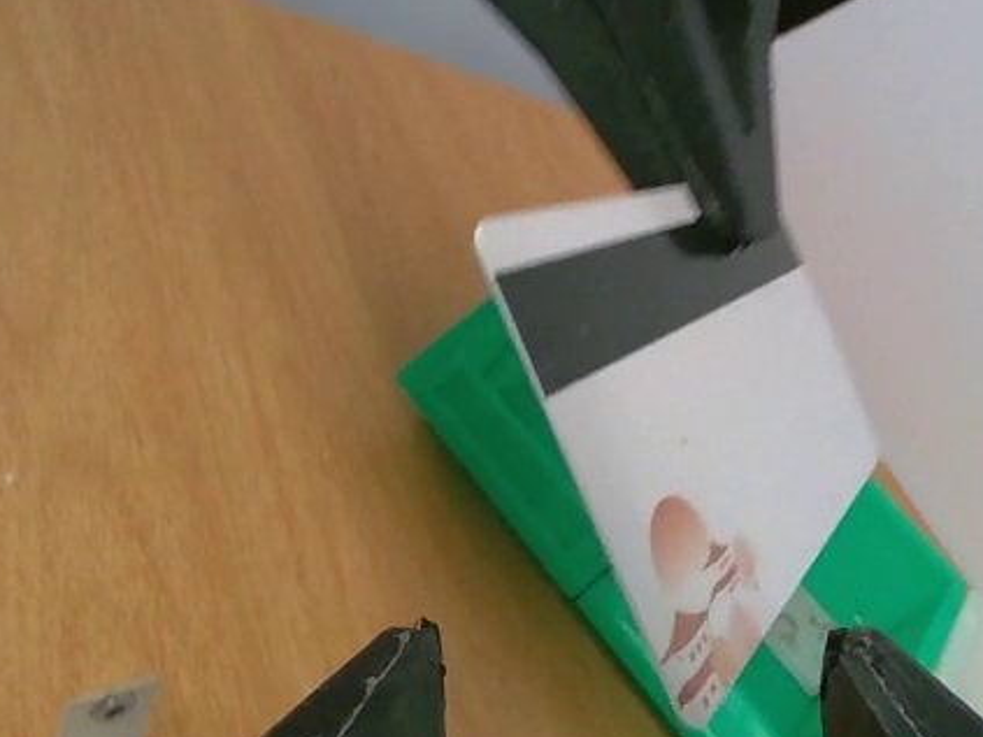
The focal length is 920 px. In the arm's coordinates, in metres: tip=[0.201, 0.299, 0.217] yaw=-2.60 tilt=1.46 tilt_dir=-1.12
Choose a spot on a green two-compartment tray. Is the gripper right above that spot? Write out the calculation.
Green two-compartment tray: at (877, 575)
Spot straight below the gripper: (631, 677)
Gap right in the picture ≈ 0.271 m
Gap up in the picture ≈ 0.271 m
Picture right, in the arm's axes = (cos(yaw), sin(yaw)) = (cos(-2.60), sin(-2.60)) = (-0.857, -0.516)
Picture up, in the arm's axes = (-sin(yaw), cos(yaw)) = (0.516, -0.857)
Move = gap right · picture right + gap up · picture up = 0.271 · (-0.857, -0.516) + 0.271 · (0.516, -0.857) = (-0.092, -0.372) m
Goal = tip + move = (0.201, 0.299) + (-0.092, -0.372) = (0.109, -0.073) m
Distance to move = √((-0.092)² + (-0.372)²) = 0.383 m
Lined up (within 0.02 m)? 0.383 ≥ 0.02, so no
